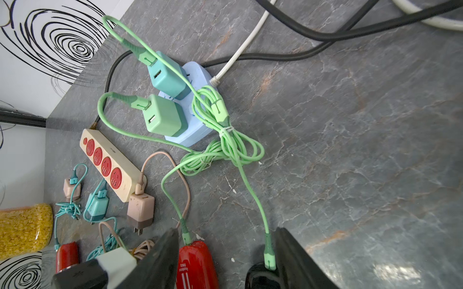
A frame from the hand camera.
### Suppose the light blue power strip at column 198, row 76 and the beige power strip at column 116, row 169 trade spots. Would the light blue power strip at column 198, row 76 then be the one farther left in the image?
Yes.

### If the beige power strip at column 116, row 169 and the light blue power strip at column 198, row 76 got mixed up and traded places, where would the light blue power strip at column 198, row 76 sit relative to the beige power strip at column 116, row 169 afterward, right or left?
Left.

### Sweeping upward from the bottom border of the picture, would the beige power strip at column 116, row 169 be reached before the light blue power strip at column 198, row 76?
Yes.

